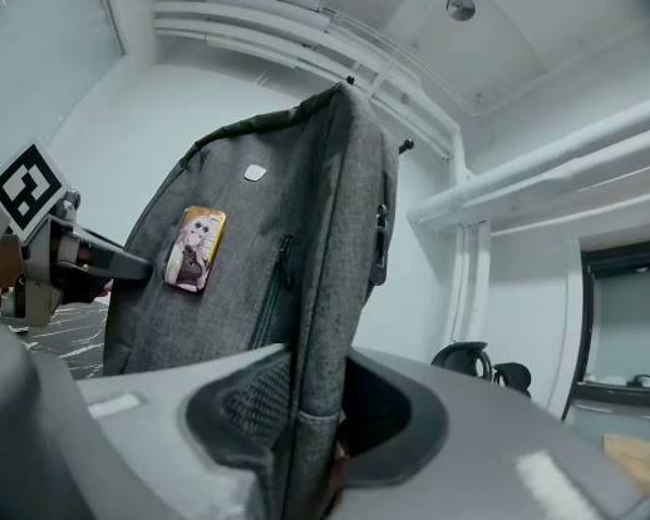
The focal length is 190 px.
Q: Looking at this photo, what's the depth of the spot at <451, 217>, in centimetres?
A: ~129.1 cm.
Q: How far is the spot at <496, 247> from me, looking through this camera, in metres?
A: ~1.137 m.
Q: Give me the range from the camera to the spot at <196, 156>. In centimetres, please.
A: ~19.4 cm.
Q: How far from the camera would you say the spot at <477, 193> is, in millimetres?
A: ~965 mm.
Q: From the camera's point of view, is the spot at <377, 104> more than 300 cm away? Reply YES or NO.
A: NO.
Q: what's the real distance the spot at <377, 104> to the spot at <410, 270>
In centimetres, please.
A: ~138.3 cm.
